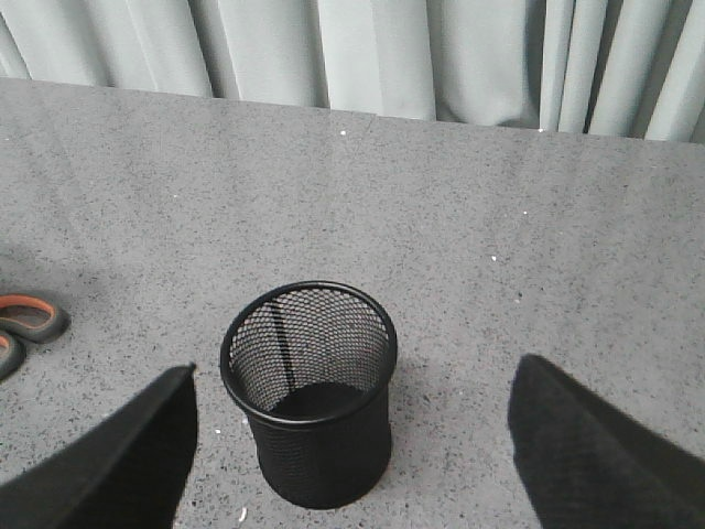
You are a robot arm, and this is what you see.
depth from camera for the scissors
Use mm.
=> 418
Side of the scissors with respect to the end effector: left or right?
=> left
